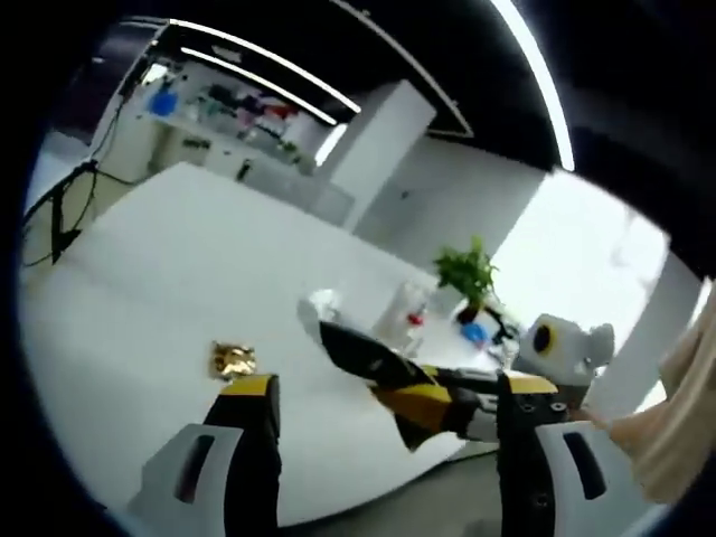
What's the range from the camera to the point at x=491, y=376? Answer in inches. 7.2 inches
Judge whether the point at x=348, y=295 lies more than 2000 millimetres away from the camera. no
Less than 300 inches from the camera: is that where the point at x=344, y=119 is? yes
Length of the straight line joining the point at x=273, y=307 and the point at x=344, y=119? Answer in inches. 208.9 inches
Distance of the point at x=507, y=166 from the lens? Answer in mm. 2448 millimetres
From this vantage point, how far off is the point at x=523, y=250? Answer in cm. 218.0 centimetres
